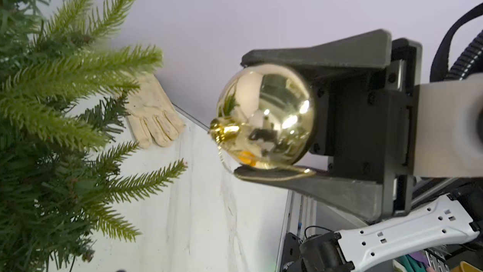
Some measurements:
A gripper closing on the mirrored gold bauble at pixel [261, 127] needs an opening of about 5.2 centimeters.
